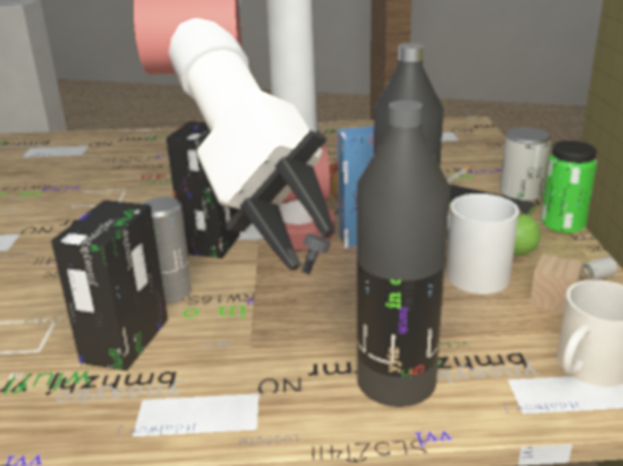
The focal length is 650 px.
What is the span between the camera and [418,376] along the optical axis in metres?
0.663

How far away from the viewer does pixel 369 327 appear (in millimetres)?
648

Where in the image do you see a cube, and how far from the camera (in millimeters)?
(554, 281), 793 millimeters

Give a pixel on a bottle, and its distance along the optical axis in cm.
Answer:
[400, 263], 59.5 cm

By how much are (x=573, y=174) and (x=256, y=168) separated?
0.611m

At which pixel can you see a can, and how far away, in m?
(171,248), 0.817 m

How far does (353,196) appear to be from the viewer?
0.929m

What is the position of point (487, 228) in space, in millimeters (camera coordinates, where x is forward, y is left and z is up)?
(803, -221, 7)

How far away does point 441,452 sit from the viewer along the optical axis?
24.70 inches

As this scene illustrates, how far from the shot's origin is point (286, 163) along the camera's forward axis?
48.4cm

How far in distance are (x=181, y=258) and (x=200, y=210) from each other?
111 mm

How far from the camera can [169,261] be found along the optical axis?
824 millimetres

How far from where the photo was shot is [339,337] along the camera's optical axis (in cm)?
78.1

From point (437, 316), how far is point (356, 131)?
0.351 m

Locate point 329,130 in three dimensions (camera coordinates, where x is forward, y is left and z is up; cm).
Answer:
(143.4, -4.2, 23.1)

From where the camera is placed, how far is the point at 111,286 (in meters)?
0.689

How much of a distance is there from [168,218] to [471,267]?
1.280ft

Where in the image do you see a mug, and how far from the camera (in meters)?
(601, 338), 0.667 meters
